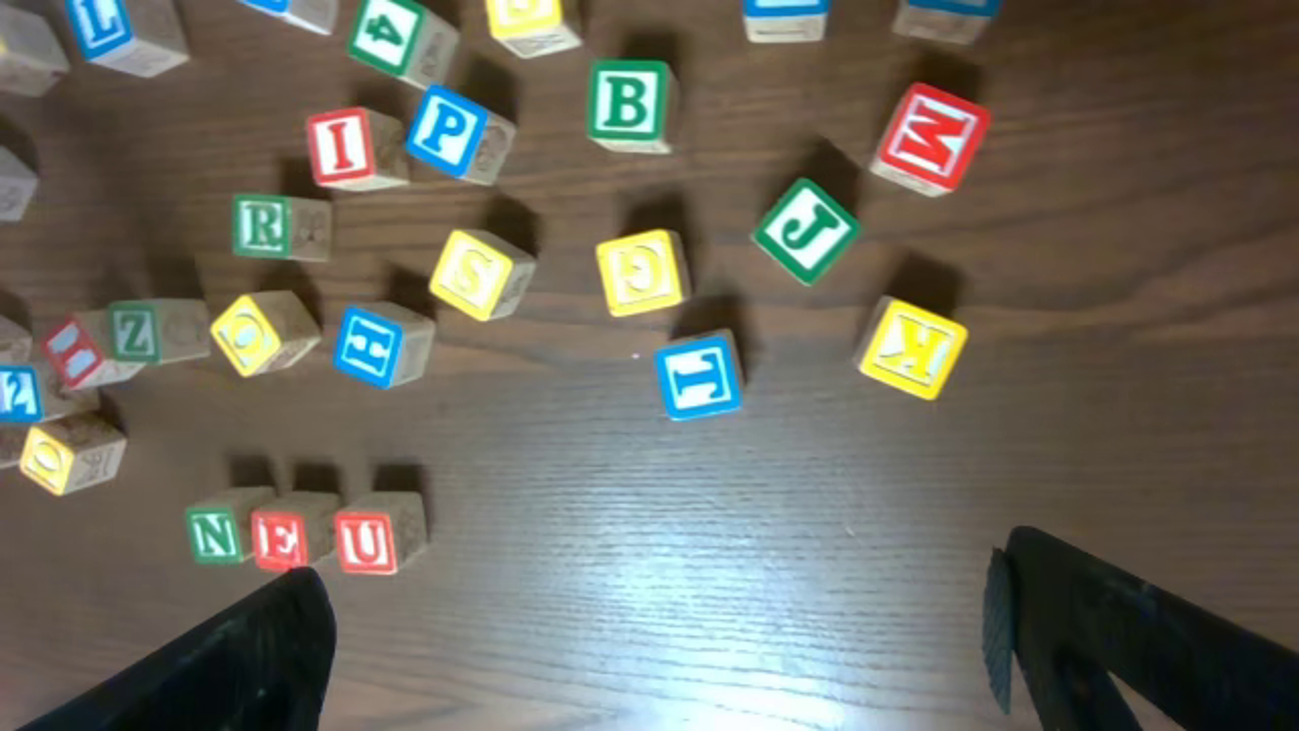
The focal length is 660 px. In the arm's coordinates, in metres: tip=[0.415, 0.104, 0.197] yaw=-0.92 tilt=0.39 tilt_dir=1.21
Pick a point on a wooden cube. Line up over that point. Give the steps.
Wooden cube: at (74, 447)
Where the gripper would land: (738, 405)
Offset right in the picture ~ -0.351 m
Offset up in the picture ~ -0.038 m
Picture right, in the arm's axes = (cos(yaw), sin(yaw)) = (cos(-0.92), sin(-0.92)) = (0.606, -0.796)
Picture up, in the arm's axes = (-sin(yaw), cos(yaw)) = (0.796, 0.606)
Move = offset right * picture right + offset up * picture up = -0.351 * (0.606, -0.796) + (-0.038) * (0.796, 0.606) = (-0.243, 0.256) m
Target = tip + move = (0.415, 0.104) + (-0.243, 0.256) = (0.172, 0.360) m
Distance to move = sqrt((-0.243)**2 + 0.256**2) = 0.353 m
Lined up before moving (within 0.02 m)? 0.353 >= 0.02, so no
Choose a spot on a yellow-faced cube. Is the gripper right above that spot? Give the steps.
Yellow-faced cube: at (642, 260)
Where the gripper would land: (738, 405)
Offset right in the picture ~ -0.038 m
Offset up in the picture ~ 0.057 m
Picture right, in the arm's axes = (cos(yaw), sin(yaw)) = (cos(-0.92), sin(-0.92)) = (0.606, -0.796)
Picture up, in the arm's axes = (-sin(yaw), cos(yaw)) = (0.796, 0.606)
Move = offset right * picture right + offset up * picture up = -0.038 * (0.606, -0.796) + 0.057 * (0.796, 0.606) = (0.022, 0.065) m
Target = tip + move = (0.415, 0.104) + (0.022, 0.065) = (0.437, 0.169) m
Distance to move = sqrt(0.022**2 + 0.065**2) = 0.069 m
Lined up (within 0.02 m)? 0.069 >= 0.02, so no
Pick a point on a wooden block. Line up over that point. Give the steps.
Wooden block: at (264, 331)
Where the gripper would land: (738, 405)
Offset right in the picture ~ -0.220 m
Offset up in the picture ~ 0.026 m
Picture right, in the arm's axes = (cos(yaw), sin(yaw)) = (cos(-0.92), sin(-0.92)) = (0.606, -0.796)
Picture up, in the arm's axes = (-sin(yaw), cos(yaw)) = (0.796, 0.606)
Move = offset right * picture right + offset up * picture up = -0.220 * (0.606, -0.796) + 0.026 * (0.796, 0.606) = (-0.113, 0.191) m
Target = tip + move = (0.415, 0.104) + (-0.113, 0.191) = (0.302, 0.295) m
Distance to move = sqrt((-0.113)**2 + 0.191**2) = 0.222 m
Lined up before moving (within 0.02 m)? 0.222 >= 0.02, so no
